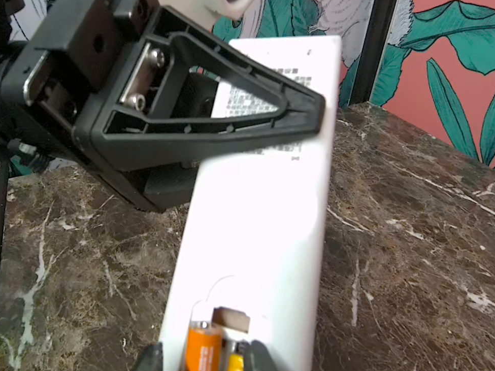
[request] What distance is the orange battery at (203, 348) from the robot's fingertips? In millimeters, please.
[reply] 4 millimeters.
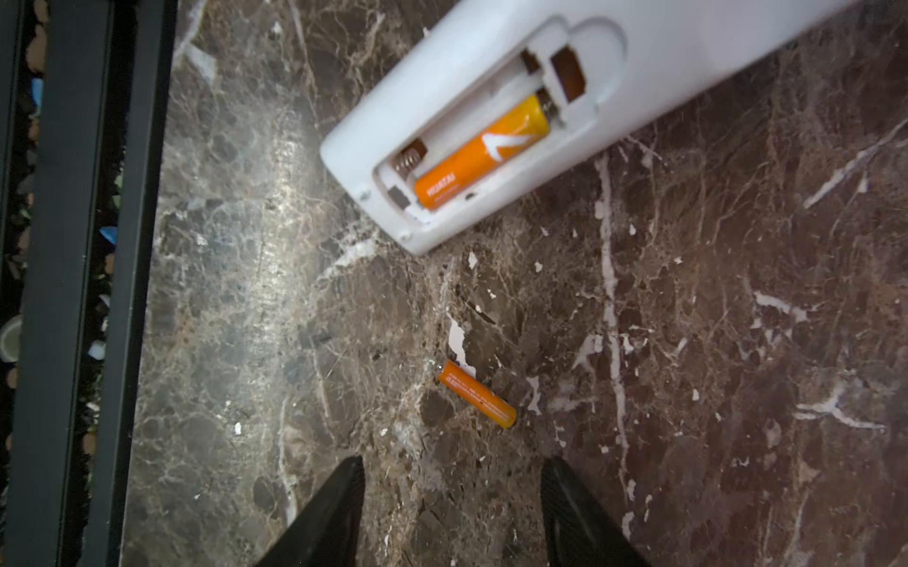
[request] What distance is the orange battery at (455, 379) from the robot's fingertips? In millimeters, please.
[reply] 54 millimeters.
